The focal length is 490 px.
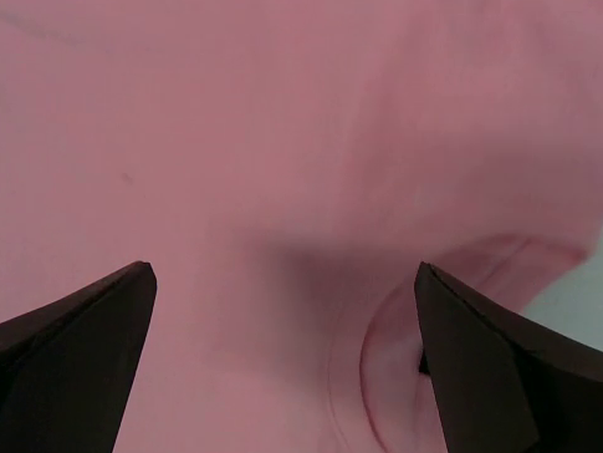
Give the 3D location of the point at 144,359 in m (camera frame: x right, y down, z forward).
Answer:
(-0.085, 0.072, 0.265)

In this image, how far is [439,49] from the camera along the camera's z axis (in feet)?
0.663

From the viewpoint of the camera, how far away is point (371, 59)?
0.682 feet

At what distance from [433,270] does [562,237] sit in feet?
0.310

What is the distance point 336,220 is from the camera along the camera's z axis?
0.223m

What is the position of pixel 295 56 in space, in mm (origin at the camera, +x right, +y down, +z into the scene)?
(-3, -75, 215)

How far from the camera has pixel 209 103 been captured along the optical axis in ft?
0.750

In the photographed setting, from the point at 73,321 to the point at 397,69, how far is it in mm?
163

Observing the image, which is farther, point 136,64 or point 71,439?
point 136,64

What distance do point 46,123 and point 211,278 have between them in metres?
0.120

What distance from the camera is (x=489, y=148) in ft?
0.655

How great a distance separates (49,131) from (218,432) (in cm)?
18.3

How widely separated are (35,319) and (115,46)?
0.179 metres

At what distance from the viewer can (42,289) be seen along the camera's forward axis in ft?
0.898

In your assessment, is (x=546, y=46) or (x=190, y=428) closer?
(x=546, y=46)

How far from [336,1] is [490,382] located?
0.172 m

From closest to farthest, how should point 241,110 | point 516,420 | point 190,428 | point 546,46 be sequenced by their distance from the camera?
point 516,420
point 546,46
point 241,110
point 190,428

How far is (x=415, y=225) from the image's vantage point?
0.213m

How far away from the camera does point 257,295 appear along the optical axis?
24.0cm

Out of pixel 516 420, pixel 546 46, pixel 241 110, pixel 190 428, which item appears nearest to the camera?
pixel 516 420

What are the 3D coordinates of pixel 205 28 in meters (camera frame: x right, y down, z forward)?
(-0.044, -0.091, 0.222)

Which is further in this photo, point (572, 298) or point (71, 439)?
point (572, 298)

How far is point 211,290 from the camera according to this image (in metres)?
0.246
